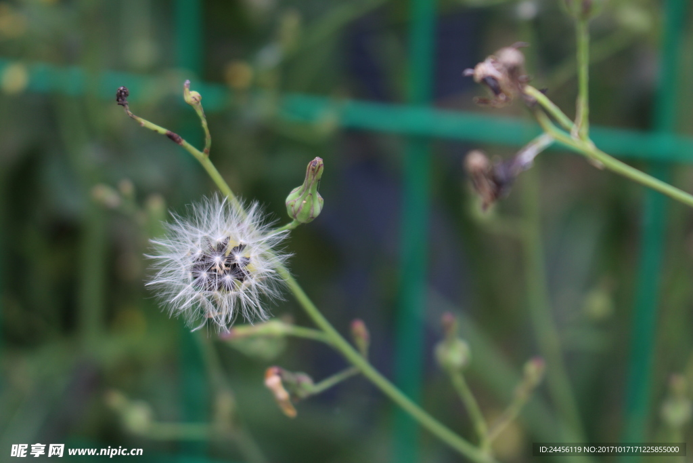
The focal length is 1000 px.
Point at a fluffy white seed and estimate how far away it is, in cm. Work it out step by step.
Position in the image: (218, 264)
Edge pixels: (147, 285), (287, 232)
Apparent size = sqrt((287 - 147)^2 + (285 - 232)^2) = 150 px
Actual size: about 2.6 cm
Depth = focal length * actual size / apparent size = 1000 * 2.6 / 150 = 17.3 cm
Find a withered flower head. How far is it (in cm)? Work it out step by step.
Position in the image: (501, 75)
Edge pixels: (483, 104), (522, 41)
Apparent size = sqrt((522 - 483)^2 + (104 - 41)^2) = 74 px
Actual size: about 1.2 cm
Depth = focal length * actual size / apparent size = 1000 * 1.2 / 74 = 16.2 cm
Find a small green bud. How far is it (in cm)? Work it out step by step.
Position in the image: (307, 195)
Edge pixels: (298, 222), (319, 157)
Apparent size = sqrt((319 - 298)^2 + (222 - 157)^2) = 68 px
Actual size: about 1.1 cm
Depth = focal length * actual size / apparent size = 1000 * 1.1 / 68 = 16.2 cm
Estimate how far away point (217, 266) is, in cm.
17.0
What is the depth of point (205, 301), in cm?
16.6
